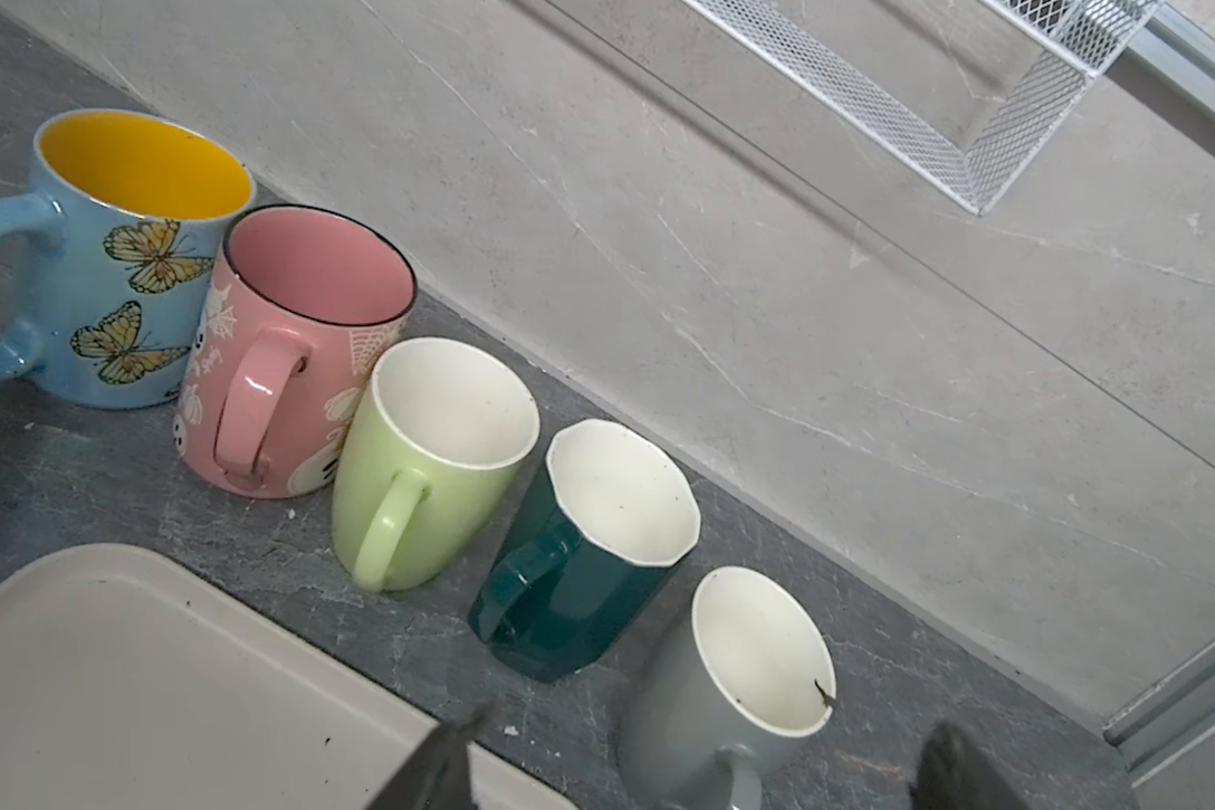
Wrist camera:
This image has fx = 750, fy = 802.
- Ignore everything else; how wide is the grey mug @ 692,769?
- About 0.074 meters.
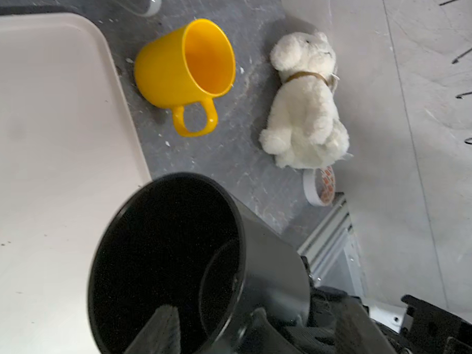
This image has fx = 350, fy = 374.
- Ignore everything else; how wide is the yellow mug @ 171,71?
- About 0.110 meters.
